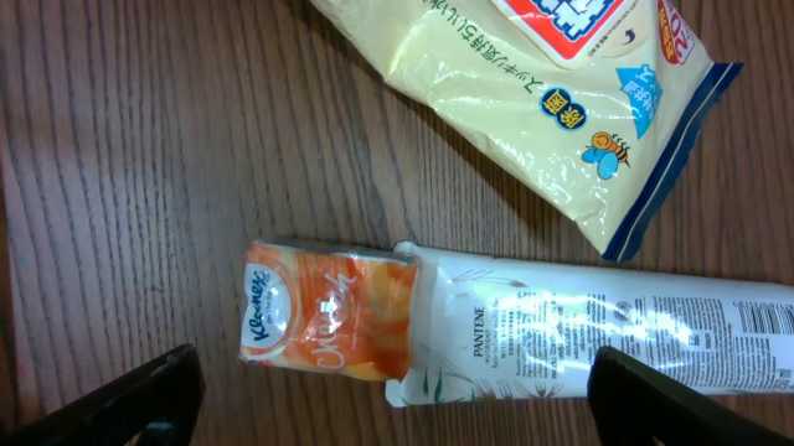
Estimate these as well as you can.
**Can you tell me the distance from the gripper's fingers to the orange kleenex pack? Answer in inches.**
2.9 inches

**whats the distance to the pantene tube from the gripper fingers
Answer in inches.**
4.8 inches

